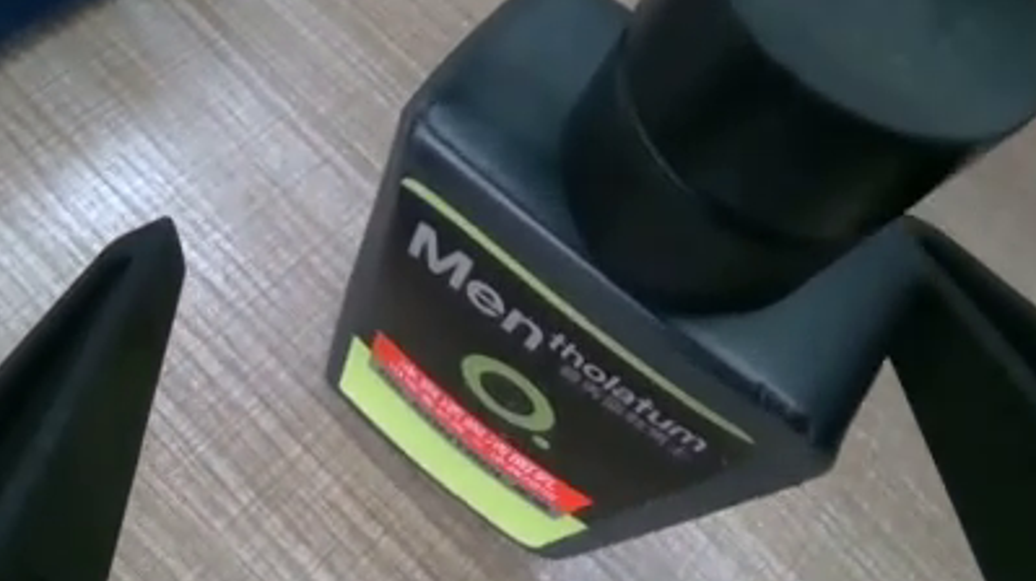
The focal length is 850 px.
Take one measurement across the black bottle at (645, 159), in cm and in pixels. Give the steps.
True size: about 6.2 cm
Edge pixels: (458, 48), (897, 310)
Size in the image = sqrt((897 - 458)^2 + (310 - 48)^2) = 511 px
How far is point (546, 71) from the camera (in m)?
0.102
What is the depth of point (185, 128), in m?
0.200
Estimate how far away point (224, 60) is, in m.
0.209
